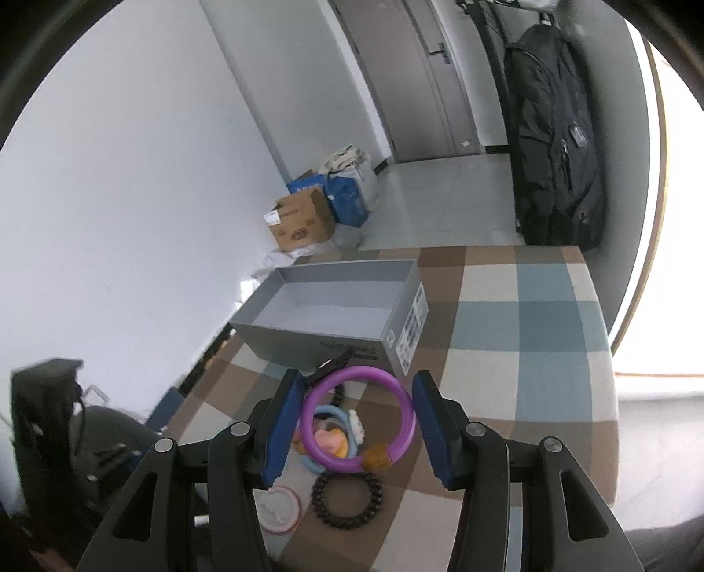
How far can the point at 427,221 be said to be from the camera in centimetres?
131.7

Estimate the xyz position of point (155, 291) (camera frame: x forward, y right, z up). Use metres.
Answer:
(0.813, -0.770, 0.055)

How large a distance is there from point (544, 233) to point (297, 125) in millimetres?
1541

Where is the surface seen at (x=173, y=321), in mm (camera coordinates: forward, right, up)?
(885, -728, -61)

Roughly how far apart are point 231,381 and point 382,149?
8.439 ft

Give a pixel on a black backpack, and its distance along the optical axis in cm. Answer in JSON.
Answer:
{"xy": [555, 145], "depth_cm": 27.1}

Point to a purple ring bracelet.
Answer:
(359, 418)

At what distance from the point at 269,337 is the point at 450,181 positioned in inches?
71.11

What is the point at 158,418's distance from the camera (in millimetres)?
717

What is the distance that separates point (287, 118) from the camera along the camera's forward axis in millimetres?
1279

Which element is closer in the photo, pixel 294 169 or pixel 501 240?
pixel 501 240

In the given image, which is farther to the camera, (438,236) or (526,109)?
(438,236)

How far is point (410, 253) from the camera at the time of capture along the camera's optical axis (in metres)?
0.366

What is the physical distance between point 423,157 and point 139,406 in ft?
8.931

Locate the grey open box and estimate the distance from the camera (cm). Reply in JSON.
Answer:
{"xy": [335, 299], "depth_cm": 31.6}

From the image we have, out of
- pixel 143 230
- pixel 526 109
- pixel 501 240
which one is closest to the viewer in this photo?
pixel 526 109

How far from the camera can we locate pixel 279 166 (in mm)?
1305

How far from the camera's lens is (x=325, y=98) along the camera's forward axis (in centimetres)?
153.2

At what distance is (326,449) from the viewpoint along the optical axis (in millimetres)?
171

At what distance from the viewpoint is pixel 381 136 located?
7.176 ft
